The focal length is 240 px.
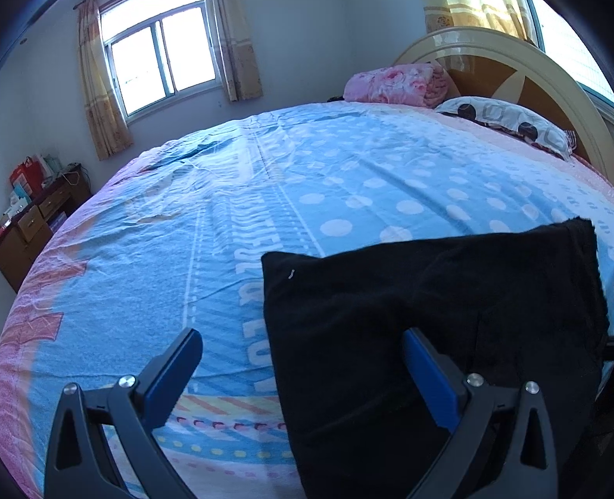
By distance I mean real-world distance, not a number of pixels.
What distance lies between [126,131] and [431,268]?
2407 millimetres

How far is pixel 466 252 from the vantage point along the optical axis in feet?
0.42

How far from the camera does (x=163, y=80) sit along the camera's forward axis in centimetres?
146.0

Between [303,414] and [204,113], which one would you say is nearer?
[303,414]

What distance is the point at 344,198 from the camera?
0.28 m

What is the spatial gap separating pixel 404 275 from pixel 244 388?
118mm

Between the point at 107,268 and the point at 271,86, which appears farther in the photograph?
the point at 271,86

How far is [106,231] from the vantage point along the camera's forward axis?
1.040 ft

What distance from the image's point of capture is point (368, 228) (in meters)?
0.23

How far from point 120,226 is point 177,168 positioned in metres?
0.27

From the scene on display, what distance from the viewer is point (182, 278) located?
0.684 feet

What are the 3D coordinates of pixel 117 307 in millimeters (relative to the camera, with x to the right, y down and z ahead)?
(-198, 58, 185)

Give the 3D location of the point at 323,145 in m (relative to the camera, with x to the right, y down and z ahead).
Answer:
(0.034, -0.211, 0.455)

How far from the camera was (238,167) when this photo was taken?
43.2 cm

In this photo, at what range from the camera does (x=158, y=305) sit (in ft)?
0.60

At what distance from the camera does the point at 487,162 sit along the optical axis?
1.136ft

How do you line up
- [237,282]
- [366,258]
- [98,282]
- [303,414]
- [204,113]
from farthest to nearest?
1. [204,113]
2. [98,282]
3. [237,282]
4. [366,258]
5. [303,414]

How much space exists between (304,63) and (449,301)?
2399 millimetres

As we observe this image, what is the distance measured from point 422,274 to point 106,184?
1156mm

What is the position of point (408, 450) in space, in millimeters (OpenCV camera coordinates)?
(46, 88, 70)

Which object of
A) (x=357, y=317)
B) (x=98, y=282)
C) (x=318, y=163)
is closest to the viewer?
(x=357, y=317)

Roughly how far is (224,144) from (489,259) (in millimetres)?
698

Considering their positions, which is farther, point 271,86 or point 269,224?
point 271,86
